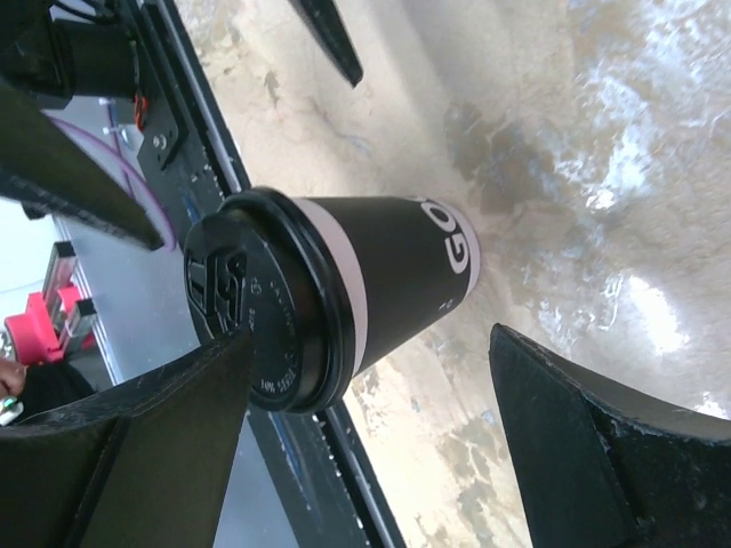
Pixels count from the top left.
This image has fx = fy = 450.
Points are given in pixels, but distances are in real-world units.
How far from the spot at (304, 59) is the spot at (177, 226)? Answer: About 24.8 cm.
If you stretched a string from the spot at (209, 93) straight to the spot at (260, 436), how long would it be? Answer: Around 31.5 cm.
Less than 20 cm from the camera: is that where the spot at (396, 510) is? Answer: No.
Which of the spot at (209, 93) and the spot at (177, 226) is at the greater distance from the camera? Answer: The spot at (177, 226).
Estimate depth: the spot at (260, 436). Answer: 43.3 cm from the camera.
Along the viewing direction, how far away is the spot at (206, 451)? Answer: The spot at (206, 451) sits about 10.7 cm away.
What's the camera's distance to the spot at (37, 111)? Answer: That's 14.6 cm.
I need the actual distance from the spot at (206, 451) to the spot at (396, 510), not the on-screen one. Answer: 26.1 cm or so.
